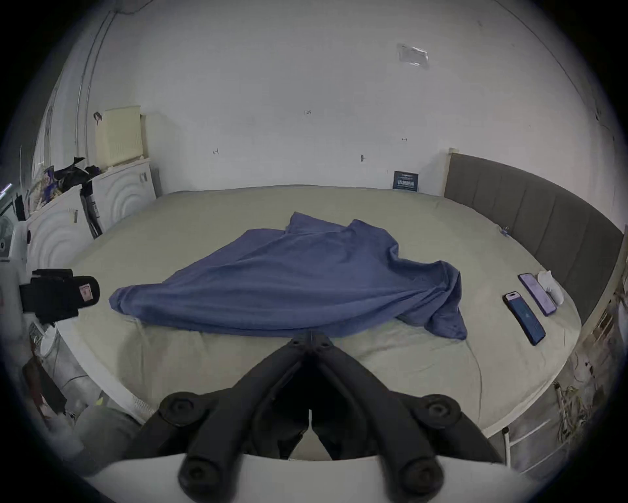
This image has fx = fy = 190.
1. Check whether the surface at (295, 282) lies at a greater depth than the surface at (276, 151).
no
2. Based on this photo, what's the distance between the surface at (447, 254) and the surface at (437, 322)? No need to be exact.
258 millimeters
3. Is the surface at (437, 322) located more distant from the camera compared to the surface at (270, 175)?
no
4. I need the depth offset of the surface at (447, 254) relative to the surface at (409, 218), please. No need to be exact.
-208 millimeters
